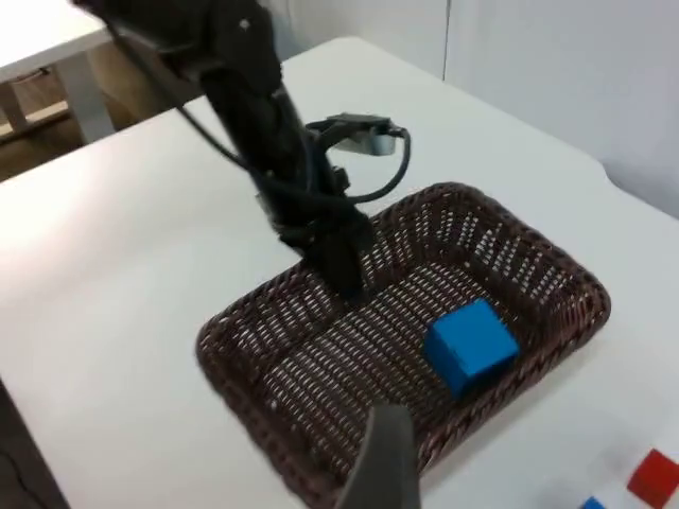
[request] In image coordinates where y increases downward, which object has the bigger y value: the blue cube at (468, 341) or the small red cube at (654, 481)?
[reply] the small red cube
[request] Suppose an object were set at the exact midpoint of the blue cube at (468, 341) and the small red cube at (654, 481). Would it show up left of the blue cube at (468, 341) in the image?
[reply] no
[request] Along the image's horizontal, which way should someone push the blue cube at (468, 341) to move it toward the small red cube at (654, 481), left or right?
[reply] right
[request] Which of the blue cube at (468, 341) or the small red cube at (654, 481) has the larger y coordinate if y increases upward in the image?
[reply] the blue cube
